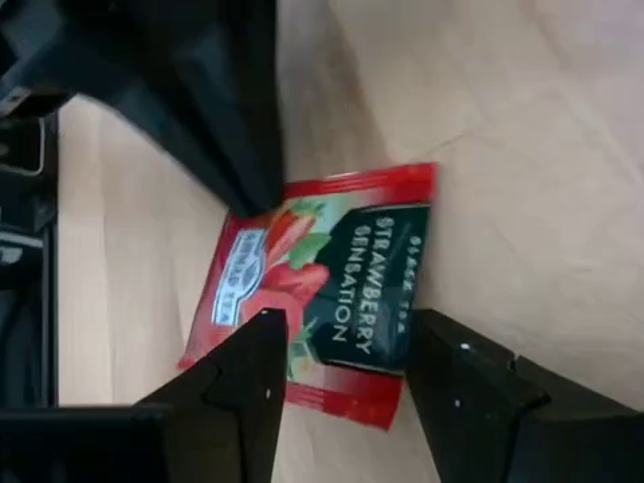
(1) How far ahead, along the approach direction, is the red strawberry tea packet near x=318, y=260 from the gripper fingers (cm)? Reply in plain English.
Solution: Looking down the gripper's axis, the fingertips are behind the red strawberry tea packet near x=318, y=260 by 1.0 centimetres.
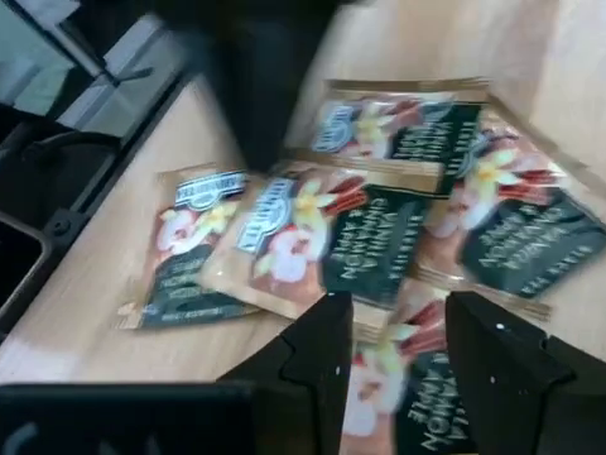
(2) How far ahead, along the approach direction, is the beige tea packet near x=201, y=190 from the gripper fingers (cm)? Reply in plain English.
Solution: Looking down the gripper's axis, the fingertips are behind the beige tea packet near x=201, y=190 by 8.3 centimetres.
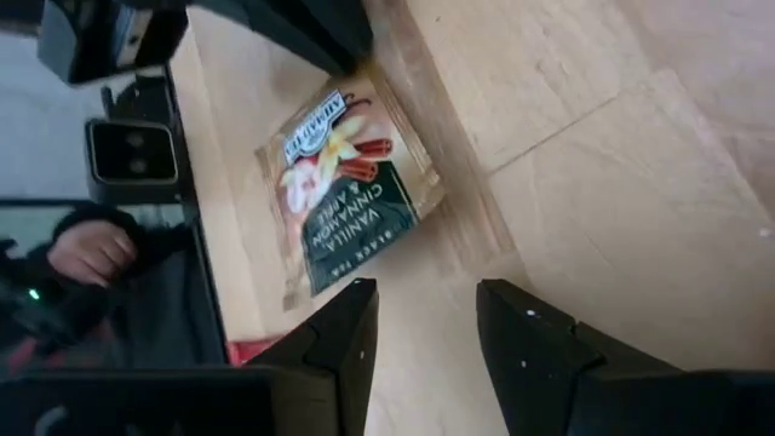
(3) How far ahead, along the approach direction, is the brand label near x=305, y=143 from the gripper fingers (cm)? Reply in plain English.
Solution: Looking down the gripper's axis, the fingertips are behind the brand label near x=305, y=143 by 6.2 centimetres.
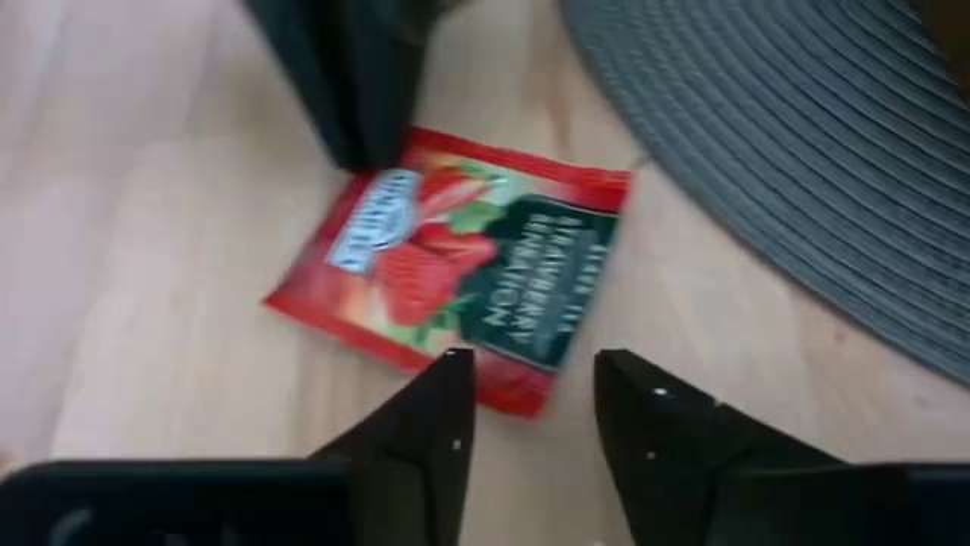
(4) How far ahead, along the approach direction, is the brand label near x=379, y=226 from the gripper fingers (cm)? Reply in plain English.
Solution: Looking down the gripper's axis, the fingertips are behind the brand label near x=379, y=226 by 3.6 centimetres.
